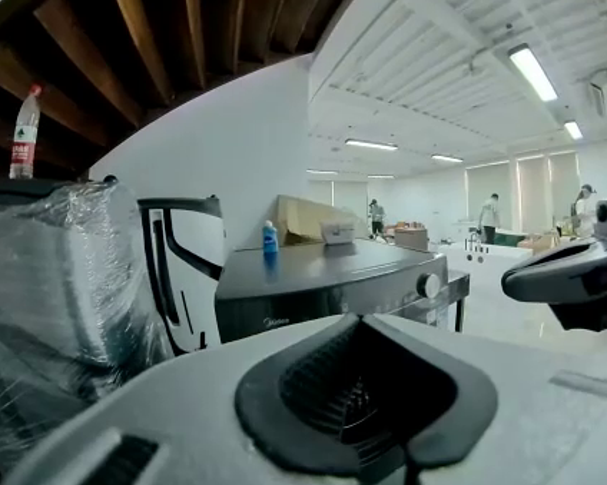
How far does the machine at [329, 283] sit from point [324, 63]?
208 centimeters

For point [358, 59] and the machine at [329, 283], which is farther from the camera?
Point [358, 59]

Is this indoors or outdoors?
Indoors

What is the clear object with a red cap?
A plastic bottle

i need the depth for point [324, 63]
160 centimeters

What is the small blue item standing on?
A dark appliance with a knob

